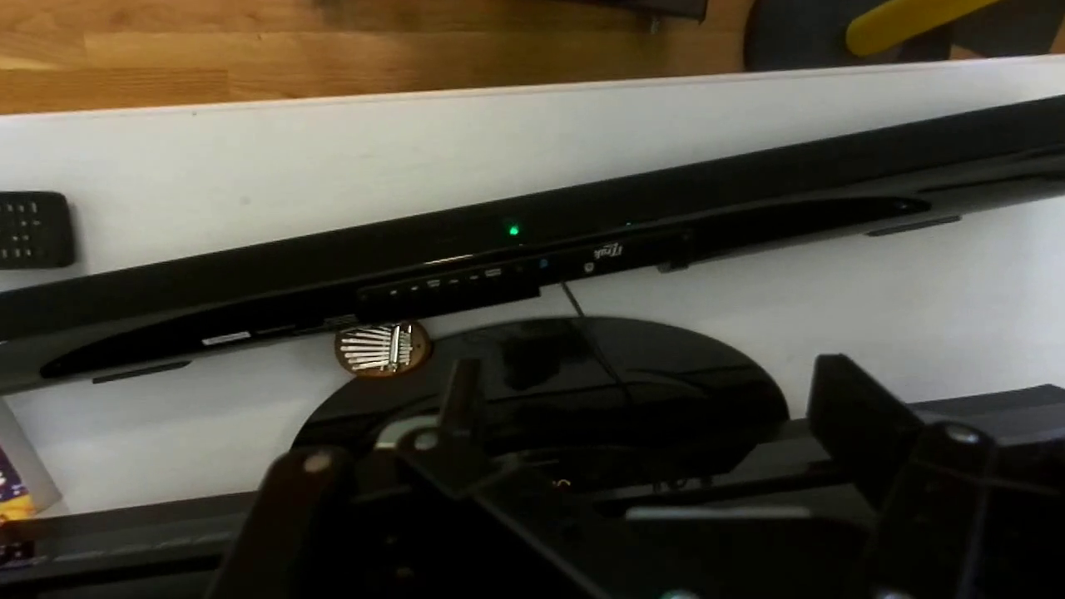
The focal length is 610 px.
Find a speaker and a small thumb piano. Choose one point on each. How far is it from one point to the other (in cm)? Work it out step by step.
Speaker: pixel (333, 259), depth: about 40.6 cm
Small thumb piano: pixel (382, 349), depth: about 44.8 cm
Gap across the image: about 6.7 cm
Depth gap = 44.8 - 40.6 = 4.2 cm
Straight-line distance = sqrt(gap across the image^2 + depth gap^2) = sqrt(6.7^2 + 4.2^2) = 7.9 cm
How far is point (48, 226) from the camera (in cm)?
42.5
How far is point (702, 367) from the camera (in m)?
0.481
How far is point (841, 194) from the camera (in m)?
0.398
